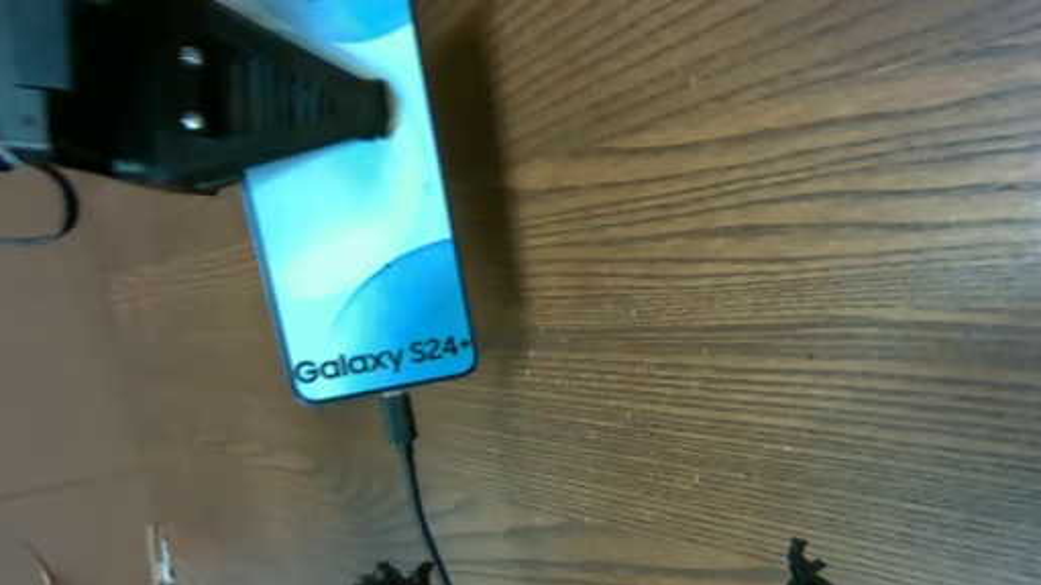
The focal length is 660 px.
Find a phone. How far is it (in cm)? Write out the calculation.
Position in the image: (347, 210)
Edges: (249, 221), (443, 184)
Size in the image = √((443 - 249)² + (221 - 184)²) = 197 px
Physical size ≈ 7.8 cm
Distance from the camera = focal length × physical size / size in the image = 660 × 7.8 / 197 = 26.1 cm
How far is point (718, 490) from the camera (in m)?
0.26
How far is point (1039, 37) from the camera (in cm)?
16.7
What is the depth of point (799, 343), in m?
0.22
